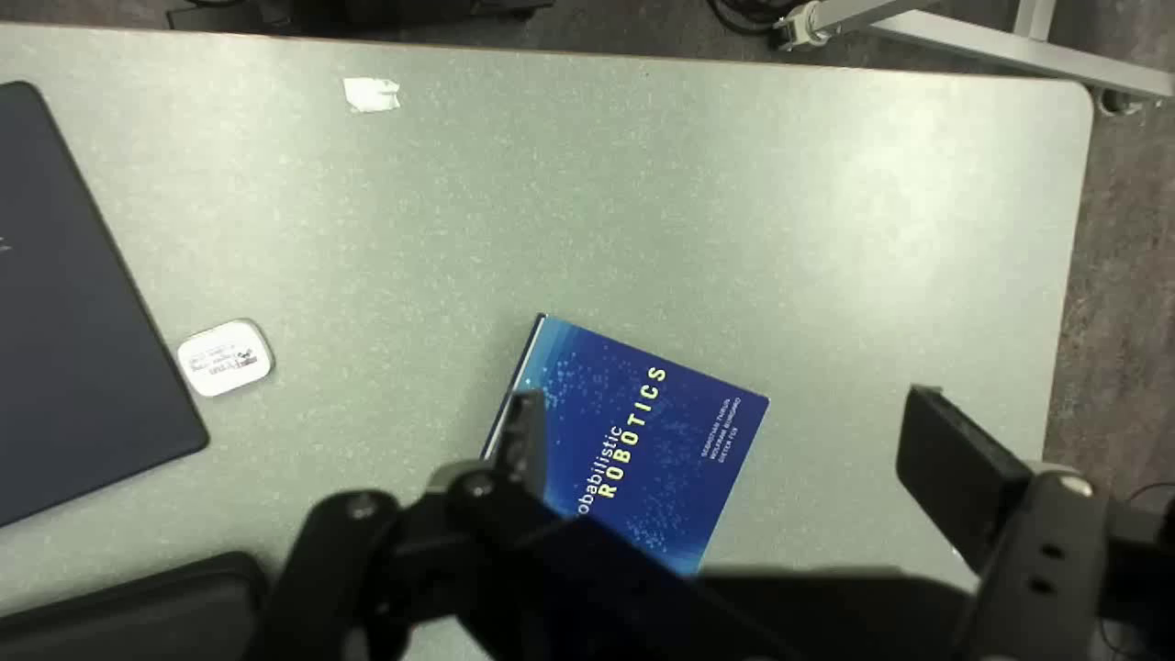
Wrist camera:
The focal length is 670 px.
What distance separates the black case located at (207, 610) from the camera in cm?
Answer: About 52.2 cm
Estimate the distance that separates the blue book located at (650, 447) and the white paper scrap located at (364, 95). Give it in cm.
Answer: About 38.1 cm
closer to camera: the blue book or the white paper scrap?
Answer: The white paper scrap
